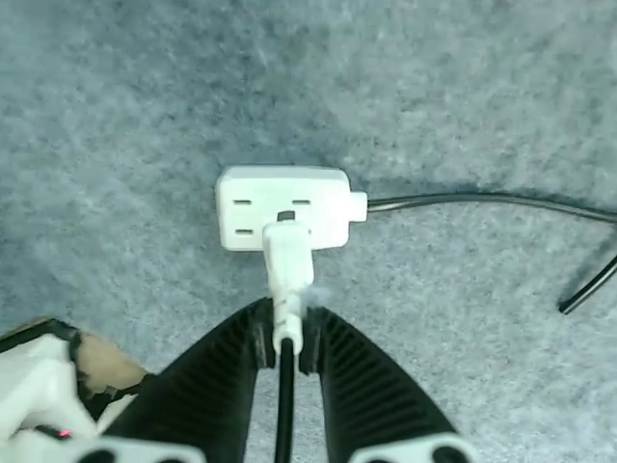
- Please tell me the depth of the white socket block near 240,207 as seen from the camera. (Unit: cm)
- roughly 16.0 centimetres
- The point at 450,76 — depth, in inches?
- roughly 6.2 inches
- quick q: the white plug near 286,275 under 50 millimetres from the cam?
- no
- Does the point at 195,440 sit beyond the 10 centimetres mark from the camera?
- no
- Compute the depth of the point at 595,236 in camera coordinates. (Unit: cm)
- roughly 18.4 centimetres
